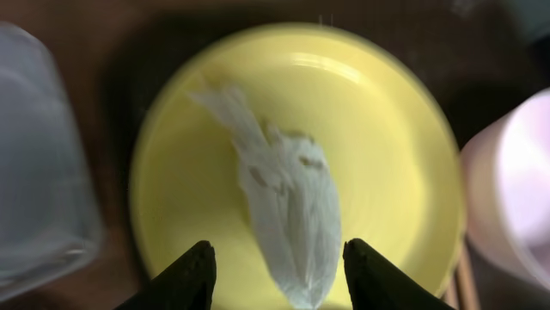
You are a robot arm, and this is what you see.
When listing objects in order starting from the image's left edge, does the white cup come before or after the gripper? after
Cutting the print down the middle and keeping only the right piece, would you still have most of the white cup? yes
